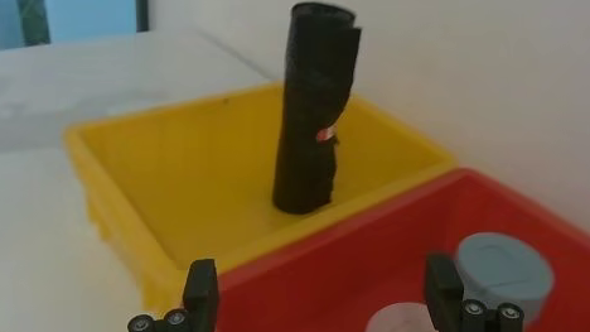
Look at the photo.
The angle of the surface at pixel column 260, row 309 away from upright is 2°.
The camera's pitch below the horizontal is 33°.
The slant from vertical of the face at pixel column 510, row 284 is 88°.
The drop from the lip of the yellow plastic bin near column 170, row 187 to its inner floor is 6.9 cm.
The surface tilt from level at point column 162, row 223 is 1°.
